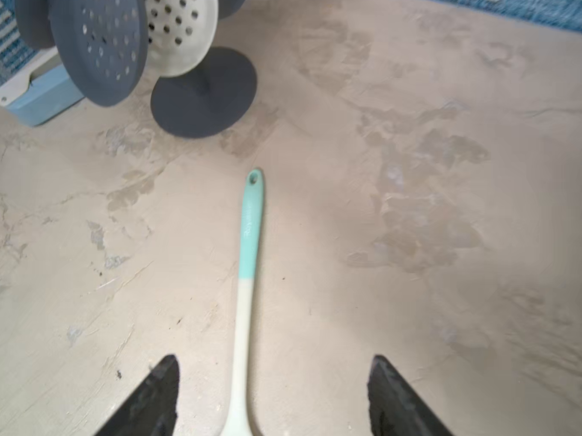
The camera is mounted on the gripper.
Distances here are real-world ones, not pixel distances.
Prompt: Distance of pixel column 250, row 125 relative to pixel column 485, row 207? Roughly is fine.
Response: 25 centimeters

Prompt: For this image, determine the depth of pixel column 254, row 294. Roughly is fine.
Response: 26 centimeters

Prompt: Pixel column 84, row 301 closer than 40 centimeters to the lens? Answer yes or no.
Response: yes

